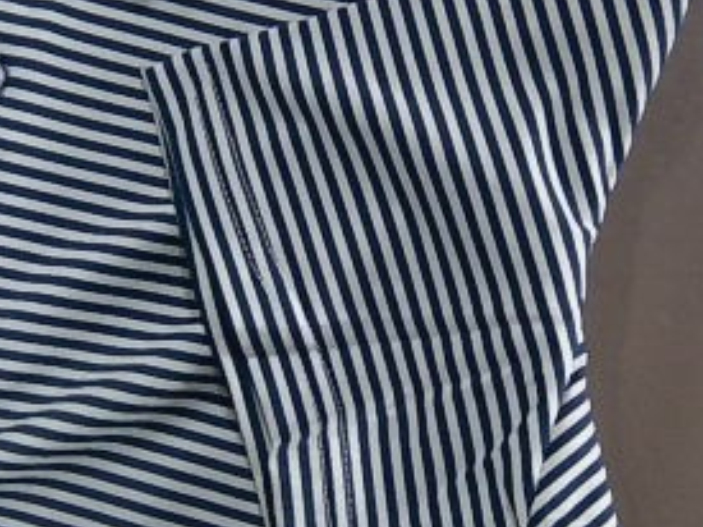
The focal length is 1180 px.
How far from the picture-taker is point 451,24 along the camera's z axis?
36.1cm

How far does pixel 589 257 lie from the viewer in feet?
1.132

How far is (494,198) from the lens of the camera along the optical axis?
13.40 inches

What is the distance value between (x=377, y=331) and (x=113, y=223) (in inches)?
3.52

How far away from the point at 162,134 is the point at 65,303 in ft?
0.199

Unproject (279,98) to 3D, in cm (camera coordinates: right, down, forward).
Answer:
(-2.1, -4.9, 36.4)

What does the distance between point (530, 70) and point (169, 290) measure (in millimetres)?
127

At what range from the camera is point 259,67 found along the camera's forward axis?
0.368m

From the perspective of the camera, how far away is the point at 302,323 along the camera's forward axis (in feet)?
1.147

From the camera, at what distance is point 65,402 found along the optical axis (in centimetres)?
35.7

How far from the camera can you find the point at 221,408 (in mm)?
356

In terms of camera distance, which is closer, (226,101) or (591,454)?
(591,454)

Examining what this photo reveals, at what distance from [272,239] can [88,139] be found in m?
0.068

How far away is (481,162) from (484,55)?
0.035m

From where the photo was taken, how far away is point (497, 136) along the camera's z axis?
346 millimetres

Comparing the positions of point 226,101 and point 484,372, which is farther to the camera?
point 226,101

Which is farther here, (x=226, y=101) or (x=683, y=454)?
(x=226, y=101)

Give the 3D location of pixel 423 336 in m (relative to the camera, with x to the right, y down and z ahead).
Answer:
(0.021, 0.022, 0.349)

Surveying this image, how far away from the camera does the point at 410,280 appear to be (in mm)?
352

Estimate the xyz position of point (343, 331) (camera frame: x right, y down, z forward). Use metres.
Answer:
(-0.002, 0.020, 0.352)

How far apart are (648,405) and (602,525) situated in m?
0.039
